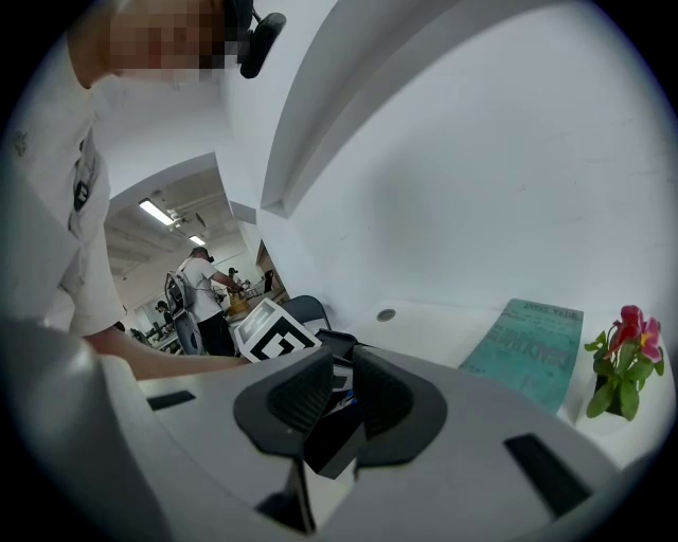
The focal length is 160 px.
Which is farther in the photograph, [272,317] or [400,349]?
[400,349]

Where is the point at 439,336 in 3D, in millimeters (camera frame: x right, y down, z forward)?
(232, 161, 333)

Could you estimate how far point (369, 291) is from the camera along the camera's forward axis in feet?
2.350

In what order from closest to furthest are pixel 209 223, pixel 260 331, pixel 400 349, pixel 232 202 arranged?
1. pixel 260 331
2. pixel 400 349
3. pixel 232 202
4. pixel 209 223

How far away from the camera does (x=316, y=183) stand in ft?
2.146

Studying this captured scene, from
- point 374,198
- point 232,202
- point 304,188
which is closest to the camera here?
point 374,198

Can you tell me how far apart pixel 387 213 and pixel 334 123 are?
349mm

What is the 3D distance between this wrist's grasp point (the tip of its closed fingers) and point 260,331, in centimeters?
8.9

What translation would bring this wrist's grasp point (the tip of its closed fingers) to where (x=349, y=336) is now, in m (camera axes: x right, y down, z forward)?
(0.024, 0.106, 0.254)

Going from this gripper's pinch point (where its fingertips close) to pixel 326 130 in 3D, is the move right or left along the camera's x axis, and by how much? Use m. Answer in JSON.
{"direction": "left", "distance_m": 0.045}

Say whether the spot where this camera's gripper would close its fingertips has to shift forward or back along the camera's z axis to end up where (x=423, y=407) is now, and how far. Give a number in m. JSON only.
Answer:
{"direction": "back", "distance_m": 0.064}

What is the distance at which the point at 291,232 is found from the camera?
1.129m

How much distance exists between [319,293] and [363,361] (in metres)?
1.151

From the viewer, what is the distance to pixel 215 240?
4.149 m

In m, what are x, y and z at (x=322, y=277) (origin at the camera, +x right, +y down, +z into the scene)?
(-0.131, 0.064, 1.087)

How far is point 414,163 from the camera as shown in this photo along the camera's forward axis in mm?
318

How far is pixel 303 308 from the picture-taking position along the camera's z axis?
3.456 ft

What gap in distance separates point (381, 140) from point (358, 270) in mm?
499

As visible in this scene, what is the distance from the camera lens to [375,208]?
47.8cm

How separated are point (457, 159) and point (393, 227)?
0.246 m

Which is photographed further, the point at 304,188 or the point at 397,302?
the point at 304,188

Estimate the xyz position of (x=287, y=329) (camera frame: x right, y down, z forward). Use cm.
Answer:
(-5.8, 6.6, 16.2)

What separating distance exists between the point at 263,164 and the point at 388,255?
686mm

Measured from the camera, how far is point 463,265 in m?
0.337

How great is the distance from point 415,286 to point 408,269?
0.061 meters

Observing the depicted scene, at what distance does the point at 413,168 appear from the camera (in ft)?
1.073

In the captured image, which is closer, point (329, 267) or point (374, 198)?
point (374, 198)
